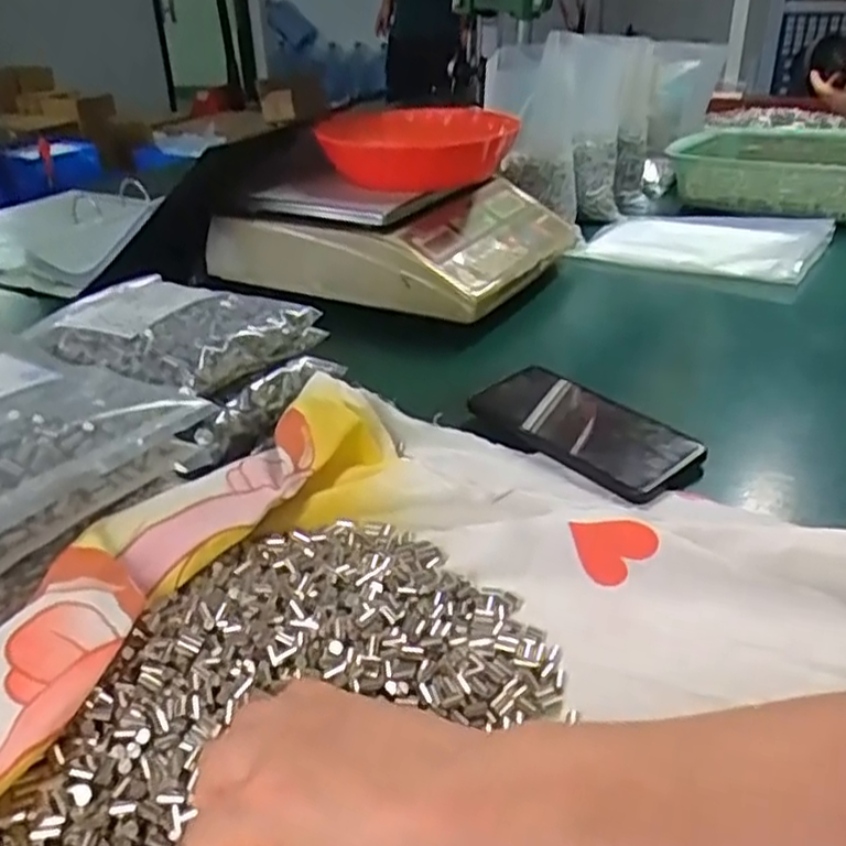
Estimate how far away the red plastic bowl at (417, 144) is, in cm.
84.7
